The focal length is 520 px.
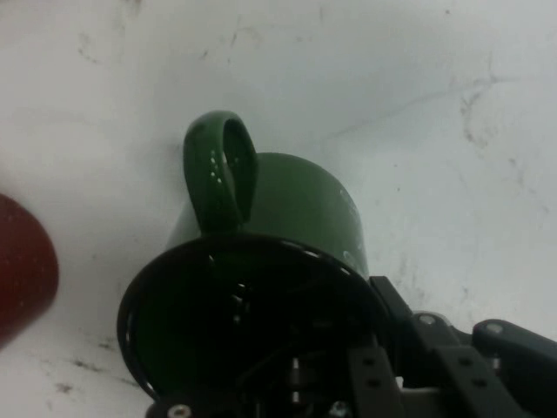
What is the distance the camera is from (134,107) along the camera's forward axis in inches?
10.81

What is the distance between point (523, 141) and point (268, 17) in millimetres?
136

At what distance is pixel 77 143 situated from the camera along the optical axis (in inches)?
11.20

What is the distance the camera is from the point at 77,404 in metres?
0.34

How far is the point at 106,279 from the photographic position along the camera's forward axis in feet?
1.00

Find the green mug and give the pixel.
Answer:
(287, 226)

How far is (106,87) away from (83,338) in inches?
5.95

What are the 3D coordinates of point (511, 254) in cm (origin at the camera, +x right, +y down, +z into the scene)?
(11.8, 2.4, 27.0)

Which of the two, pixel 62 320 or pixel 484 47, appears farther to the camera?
pixel 62 320

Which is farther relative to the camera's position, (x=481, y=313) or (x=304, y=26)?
(x=481, y=313)

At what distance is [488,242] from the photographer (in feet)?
0.89

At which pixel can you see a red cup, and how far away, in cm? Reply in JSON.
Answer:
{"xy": [22, 270], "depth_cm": 27.6}

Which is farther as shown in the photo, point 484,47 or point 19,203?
point 19,203

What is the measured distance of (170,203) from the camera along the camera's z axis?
28.7cm

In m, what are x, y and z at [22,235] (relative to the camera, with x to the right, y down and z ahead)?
(-0.137, 0.015, 0.284)

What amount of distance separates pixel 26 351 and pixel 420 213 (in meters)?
0.25

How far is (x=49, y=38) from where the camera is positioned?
0.27 meters

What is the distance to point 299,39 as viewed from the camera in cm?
25.5

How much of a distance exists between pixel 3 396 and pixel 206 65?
0.25m
